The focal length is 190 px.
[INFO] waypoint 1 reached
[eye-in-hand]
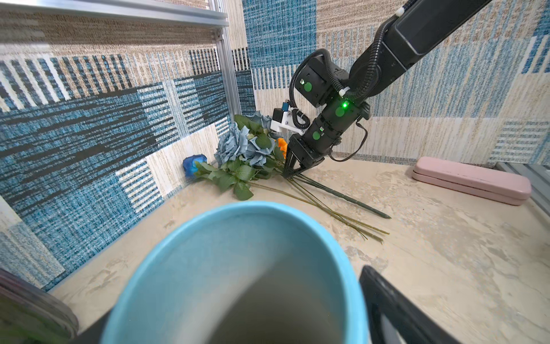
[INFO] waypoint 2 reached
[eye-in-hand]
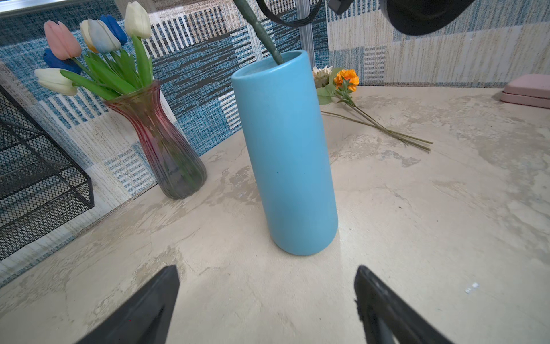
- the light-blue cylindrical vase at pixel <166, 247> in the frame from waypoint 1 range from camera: 2.9 in
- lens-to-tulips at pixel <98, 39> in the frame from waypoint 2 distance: 11.4 in
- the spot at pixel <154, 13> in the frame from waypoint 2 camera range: 17.7 in
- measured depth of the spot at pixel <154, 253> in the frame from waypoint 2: 13.1 in
